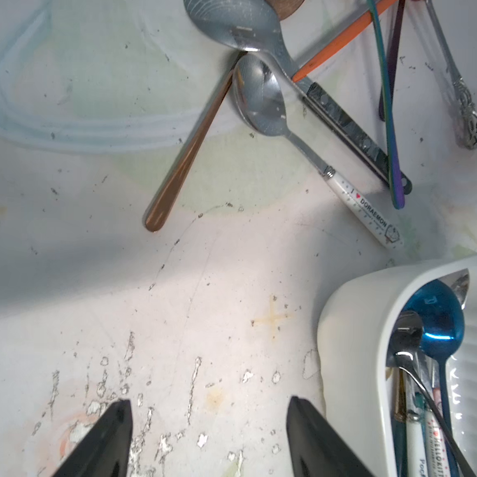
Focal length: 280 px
What's the sideways correction so the jaws line up with the shiny blue spoon near 436,304? (Unit: centimeters) Leave out the unit. Use signs: + is right.

15.2

How far does the camera sit from the shiny blue spoon near 436,304? (Unit: centimeters) Leave out the unit.

18.7

